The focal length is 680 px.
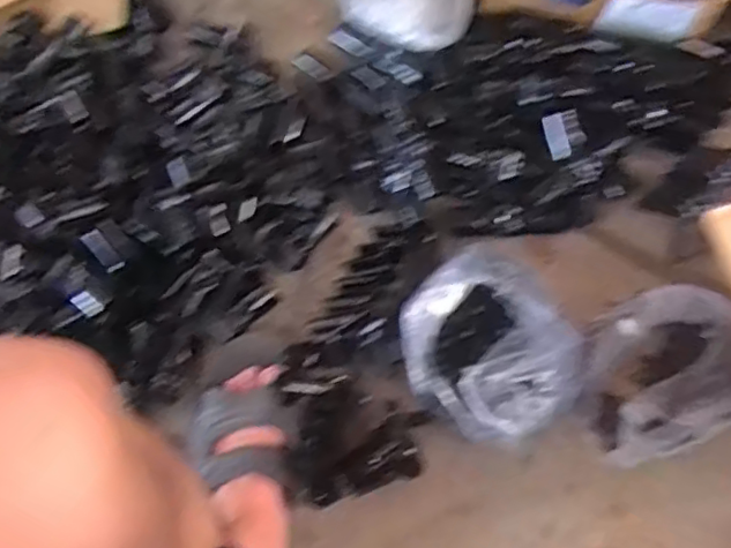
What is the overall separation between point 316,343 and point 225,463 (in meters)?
0.15

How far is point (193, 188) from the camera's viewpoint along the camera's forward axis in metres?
0.77

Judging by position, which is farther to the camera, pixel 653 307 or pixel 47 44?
pixel 47 44

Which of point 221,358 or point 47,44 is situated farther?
point 47,44

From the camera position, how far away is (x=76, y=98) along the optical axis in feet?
2.66

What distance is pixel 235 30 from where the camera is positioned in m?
0.87

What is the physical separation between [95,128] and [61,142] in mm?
41

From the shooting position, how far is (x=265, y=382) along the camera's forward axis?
723 mm

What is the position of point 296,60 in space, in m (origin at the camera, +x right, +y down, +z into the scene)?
(-0.087, -0.270, 0.857)

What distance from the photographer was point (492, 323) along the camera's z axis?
751mm

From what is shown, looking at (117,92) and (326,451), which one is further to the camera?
(117,92)

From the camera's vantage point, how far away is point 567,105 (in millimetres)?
787

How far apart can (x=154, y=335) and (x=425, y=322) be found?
0.970 feet

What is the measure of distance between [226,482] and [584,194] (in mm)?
495

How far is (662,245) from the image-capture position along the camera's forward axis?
0.78m

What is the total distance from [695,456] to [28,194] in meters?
0.76

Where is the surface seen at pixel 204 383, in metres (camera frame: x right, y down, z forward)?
(-0.174, 0.119, 0.752)

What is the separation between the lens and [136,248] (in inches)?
29.01

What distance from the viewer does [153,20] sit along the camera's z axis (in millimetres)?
884

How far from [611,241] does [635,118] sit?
0.15 meters

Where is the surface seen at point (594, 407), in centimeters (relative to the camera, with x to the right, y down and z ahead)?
(24.1, 14.1, 72.1)
